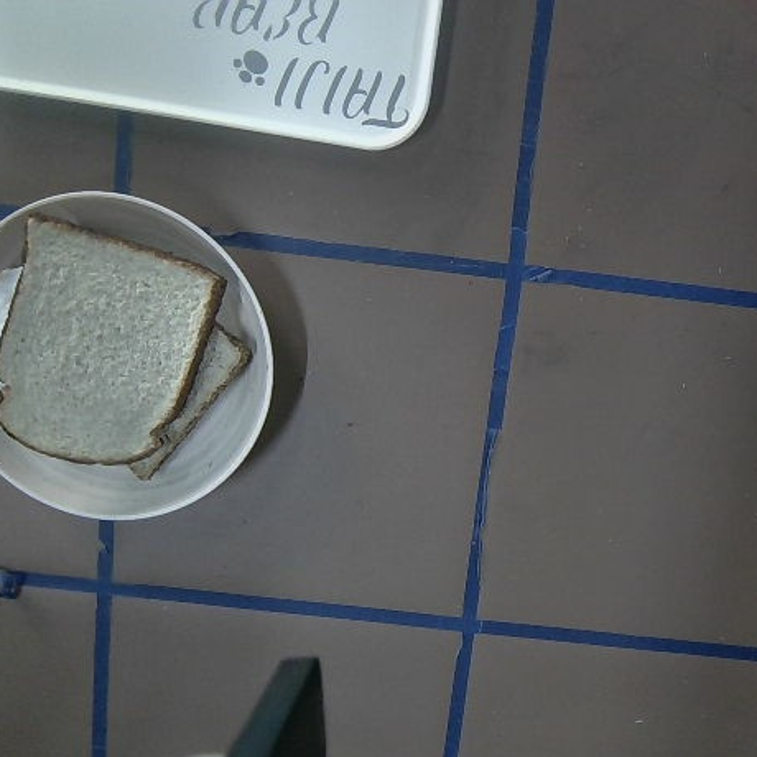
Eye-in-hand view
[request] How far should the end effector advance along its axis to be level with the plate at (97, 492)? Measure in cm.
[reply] Approximately 32.0 centimetres.
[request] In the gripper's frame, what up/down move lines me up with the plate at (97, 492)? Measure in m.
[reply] It's 0.040 metres down in the gripper's frame.
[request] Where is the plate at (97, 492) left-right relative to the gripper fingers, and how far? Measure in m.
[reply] 0.263 metres left, approximately.
